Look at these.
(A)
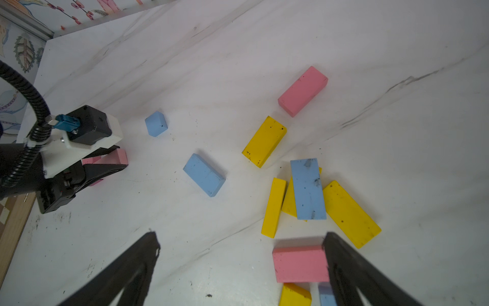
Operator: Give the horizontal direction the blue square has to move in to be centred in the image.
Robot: right
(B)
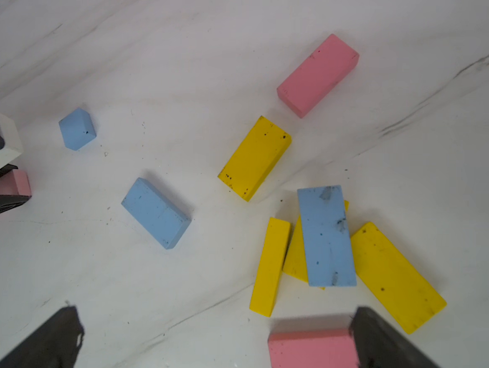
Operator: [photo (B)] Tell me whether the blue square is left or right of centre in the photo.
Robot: left
